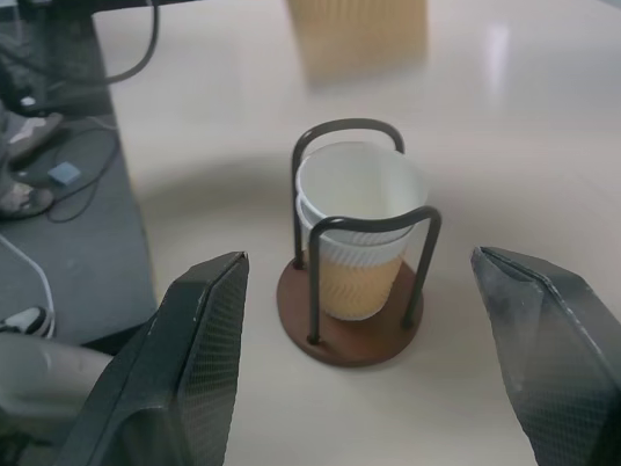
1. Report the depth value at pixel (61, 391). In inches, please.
The camera is 16.8 inches from pixel (61, 391).
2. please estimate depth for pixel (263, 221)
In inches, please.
Close to 14.9 inches.
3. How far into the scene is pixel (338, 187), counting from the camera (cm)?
Approximately 26.0 centimeters.
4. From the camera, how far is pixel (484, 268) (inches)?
Its depth is about 3.8 inches.
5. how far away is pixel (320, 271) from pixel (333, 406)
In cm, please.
It comes to 8.3 centimeters.
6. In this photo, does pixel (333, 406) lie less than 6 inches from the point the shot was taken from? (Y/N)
N
